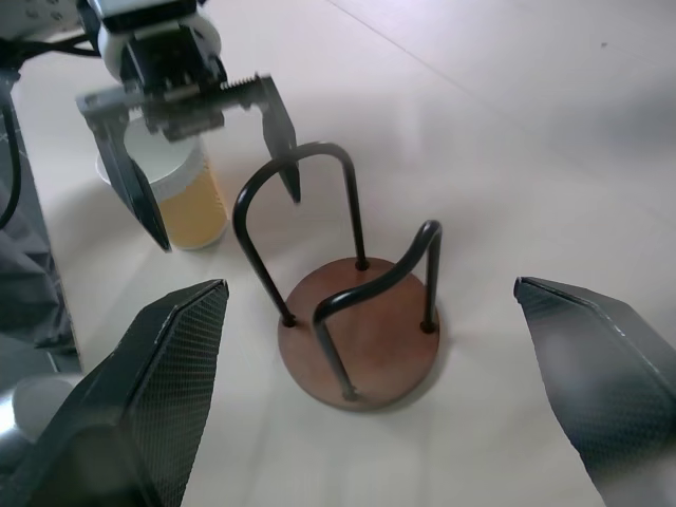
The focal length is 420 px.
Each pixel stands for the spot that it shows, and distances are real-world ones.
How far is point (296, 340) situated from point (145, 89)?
0.539 ft

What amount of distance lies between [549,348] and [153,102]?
20.8 centimetres

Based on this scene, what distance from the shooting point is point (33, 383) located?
366mm

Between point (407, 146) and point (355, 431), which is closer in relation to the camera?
point (355, 431)

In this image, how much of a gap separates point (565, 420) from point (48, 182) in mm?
447

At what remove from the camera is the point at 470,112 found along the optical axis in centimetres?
36.1

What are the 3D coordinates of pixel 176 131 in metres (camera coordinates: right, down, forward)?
(-0.089, -0.071, 0.237)

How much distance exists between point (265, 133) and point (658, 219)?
0.27 meters

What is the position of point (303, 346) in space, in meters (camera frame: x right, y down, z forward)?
(-0.019, 0.057, 0.262)

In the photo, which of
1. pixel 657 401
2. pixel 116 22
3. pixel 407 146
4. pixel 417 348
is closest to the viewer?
pixel 657 401

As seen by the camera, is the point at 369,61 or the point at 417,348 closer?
the point at 417,348

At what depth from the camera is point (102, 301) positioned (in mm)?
311

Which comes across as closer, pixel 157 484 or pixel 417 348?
pixel 157 484

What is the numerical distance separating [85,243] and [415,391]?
286mm

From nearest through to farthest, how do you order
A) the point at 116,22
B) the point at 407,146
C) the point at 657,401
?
the point at 657,401, the point at 116,22, the point at 407,146

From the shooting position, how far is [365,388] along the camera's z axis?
245mm

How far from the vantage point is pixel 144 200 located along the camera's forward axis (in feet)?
0.68

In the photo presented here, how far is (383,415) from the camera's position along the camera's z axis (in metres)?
0.24

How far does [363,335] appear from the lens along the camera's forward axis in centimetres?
26.0

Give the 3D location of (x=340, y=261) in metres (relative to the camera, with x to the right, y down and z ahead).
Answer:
(0.005, 0.004, 0.292)

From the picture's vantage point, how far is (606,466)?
0.07 metres

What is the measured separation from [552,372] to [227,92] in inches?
8.14

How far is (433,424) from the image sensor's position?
9.26 inches
